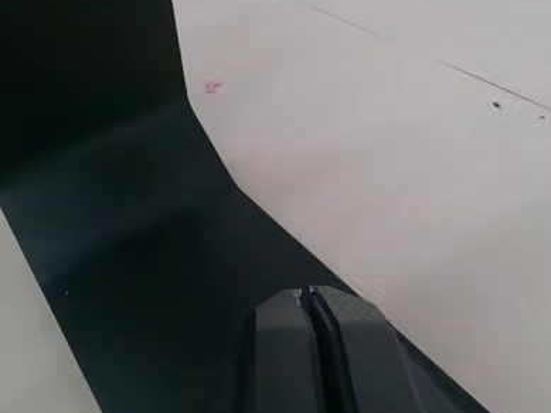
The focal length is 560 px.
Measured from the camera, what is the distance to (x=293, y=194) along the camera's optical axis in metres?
0.150

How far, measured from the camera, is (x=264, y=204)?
5.73 inches

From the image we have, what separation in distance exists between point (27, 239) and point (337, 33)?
14.6 centimetres

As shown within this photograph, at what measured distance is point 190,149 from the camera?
0.149m

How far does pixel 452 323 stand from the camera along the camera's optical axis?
11.9cm

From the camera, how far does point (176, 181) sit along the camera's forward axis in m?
0.142

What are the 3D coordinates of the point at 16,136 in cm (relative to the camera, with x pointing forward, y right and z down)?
(12.1, -5.7, -1.5)

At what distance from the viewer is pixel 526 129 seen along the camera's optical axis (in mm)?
174

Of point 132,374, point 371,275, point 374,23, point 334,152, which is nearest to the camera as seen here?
point 132,374

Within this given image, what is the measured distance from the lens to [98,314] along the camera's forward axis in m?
0.115

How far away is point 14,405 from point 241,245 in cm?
5.9

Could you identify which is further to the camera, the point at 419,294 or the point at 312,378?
the point at 419,294

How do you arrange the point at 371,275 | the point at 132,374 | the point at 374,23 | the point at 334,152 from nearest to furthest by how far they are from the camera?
the point at 132,374, the point at 371,275, the point at 334,152, the point at 374,23

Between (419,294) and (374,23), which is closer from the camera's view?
(419,294)

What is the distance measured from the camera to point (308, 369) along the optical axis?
0.067 metres

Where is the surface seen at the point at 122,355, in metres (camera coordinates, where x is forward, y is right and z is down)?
(0.108, -0.031, 0.030)

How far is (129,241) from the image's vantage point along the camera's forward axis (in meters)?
0.129

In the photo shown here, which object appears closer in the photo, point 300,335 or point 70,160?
point 300,335

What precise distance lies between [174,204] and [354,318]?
0.239ft

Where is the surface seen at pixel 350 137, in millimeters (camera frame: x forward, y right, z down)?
(171, 22, -20)

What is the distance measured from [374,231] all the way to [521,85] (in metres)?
0.091

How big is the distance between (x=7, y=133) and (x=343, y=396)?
95 millimetres

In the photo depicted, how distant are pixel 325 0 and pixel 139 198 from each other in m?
0.148
